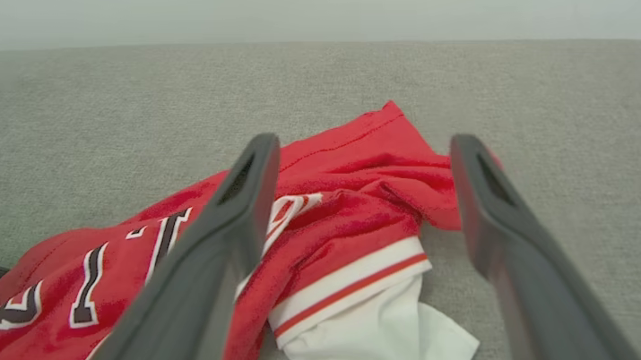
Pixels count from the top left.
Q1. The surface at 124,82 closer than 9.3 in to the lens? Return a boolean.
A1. False

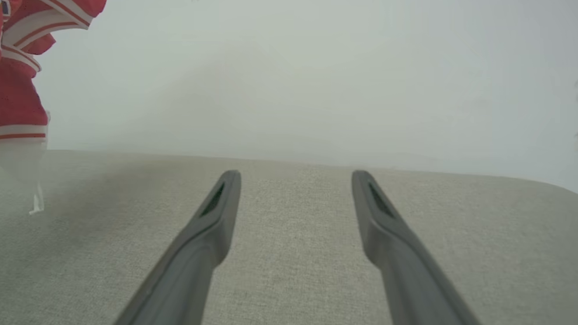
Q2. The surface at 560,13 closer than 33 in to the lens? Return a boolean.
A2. True

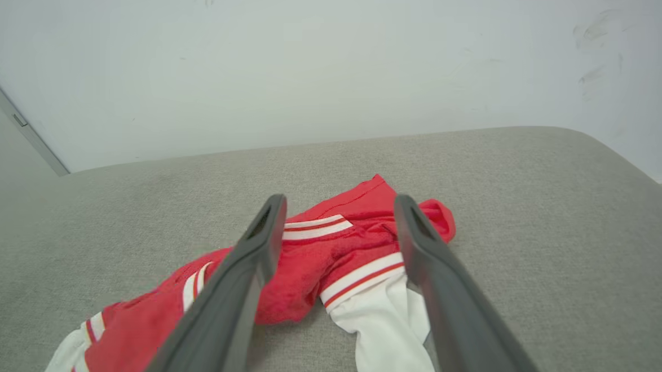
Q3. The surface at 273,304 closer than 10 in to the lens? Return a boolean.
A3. True

